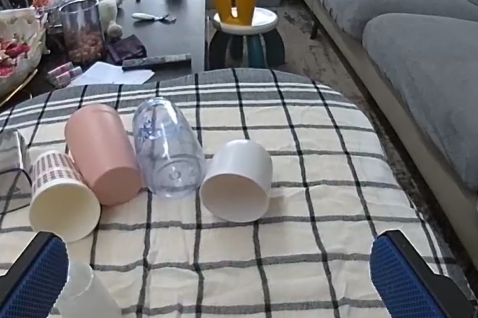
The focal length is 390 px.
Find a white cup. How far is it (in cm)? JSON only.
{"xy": [239, 175], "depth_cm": 35.6}
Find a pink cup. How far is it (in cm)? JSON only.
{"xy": [101, 149], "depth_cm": 40.3}
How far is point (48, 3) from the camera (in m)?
1.160
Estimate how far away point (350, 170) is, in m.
0.441
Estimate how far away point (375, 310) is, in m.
0.295
